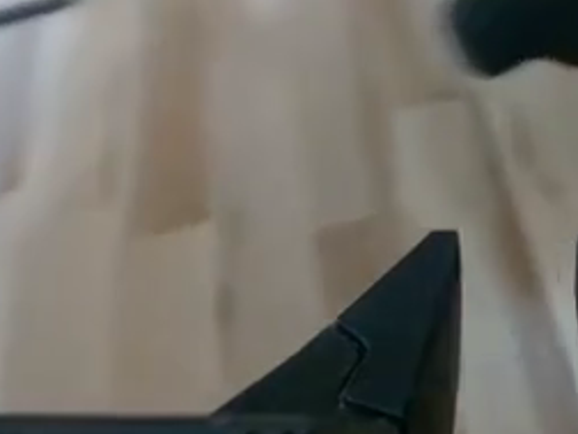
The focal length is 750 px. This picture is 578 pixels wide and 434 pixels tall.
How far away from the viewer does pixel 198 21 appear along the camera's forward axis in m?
0.42

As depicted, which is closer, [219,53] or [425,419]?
[425,419]

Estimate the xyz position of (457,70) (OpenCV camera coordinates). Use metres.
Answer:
(0.082, -0.071, 0.352)

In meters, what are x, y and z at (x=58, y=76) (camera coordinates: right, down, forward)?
(-0.121, -0.076, 0.430)

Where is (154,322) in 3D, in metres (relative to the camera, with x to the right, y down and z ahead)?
(-0.053, 0.043, 0.334)

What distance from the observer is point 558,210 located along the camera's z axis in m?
0.30

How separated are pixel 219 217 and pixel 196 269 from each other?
2.6cm

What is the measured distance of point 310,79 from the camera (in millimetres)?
377

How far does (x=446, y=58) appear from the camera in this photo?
358 mm

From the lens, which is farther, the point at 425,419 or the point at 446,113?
the point at 446,113

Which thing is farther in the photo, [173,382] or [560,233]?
[173,382]

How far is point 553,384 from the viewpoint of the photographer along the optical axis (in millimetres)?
267

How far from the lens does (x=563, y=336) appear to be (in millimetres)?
274

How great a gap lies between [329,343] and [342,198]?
263 millimetres

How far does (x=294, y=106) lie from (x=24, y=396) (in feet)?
0.55

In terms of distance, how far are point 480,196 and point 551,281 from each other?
50 mm

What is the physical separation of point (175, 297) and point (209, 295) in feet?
0.05

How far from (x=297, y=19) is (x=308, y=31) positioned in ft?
0.04

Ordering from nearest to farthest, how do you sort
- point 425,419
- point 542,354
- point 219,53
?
point 425,419
point 542,354
point 219,53

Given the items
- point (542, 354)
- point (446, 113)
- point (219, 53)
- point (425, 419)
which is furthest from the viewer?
point (219, 53)

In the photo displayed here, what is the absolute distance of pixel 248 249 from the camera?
337 millimetres

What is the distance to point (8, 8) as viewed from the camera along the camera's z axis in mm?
475

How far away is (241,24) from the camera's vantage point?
412mm
